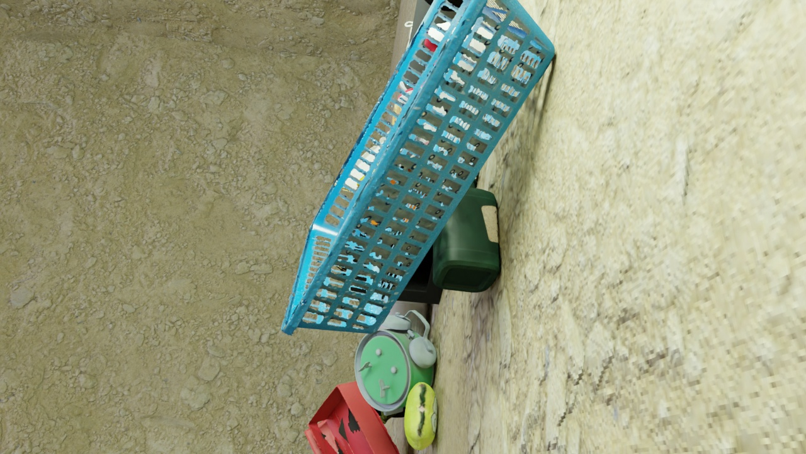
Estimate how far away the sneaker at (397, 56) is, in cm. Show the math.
Opposite edges: (404, 21), (473, 187)
Real span across the line of sight ≈ 22.6 cm
Apparent span = √((473 − 404)² + (187 − 21)²) = 180 px
Focal length ≈ 580 px
Distance from the camera = focal length × real span / apparent span = 580 × 22.6 / 180 = 72.8 cm
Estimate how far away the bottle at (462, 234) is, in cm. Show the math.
Opposite edges: (471, 187), (470, 292)
Real span across the line of sight ≈ 10.9 cm
Apparent span = √((471 − 470)² + (292 − 187)²) = 105 px
Distance from the camera = focal length × real span / apparent span = 580 × 10.9 / 105 = 60.2 cm
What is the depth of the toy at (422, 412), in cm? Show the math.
Opposite edges: (420, 382), (420, 450)
Real span across the line of sight ≈ 9.7 cm
Apparent span = 450 − 382 = 68 px
Distance from the camera = focal length × real span / apparent span = 580 × 9.7 / 68 = 82.7 cm
